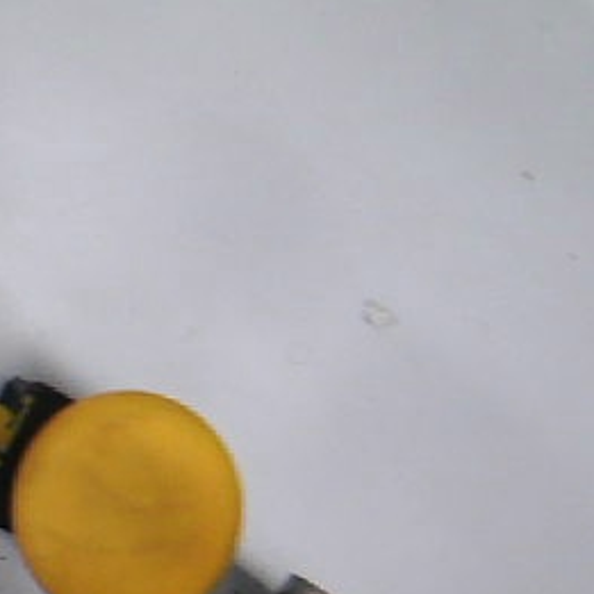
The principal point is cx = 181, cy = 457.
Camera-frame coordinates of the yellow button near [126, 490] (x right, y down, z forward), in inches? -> (-0.3, 0.2, 7.0)
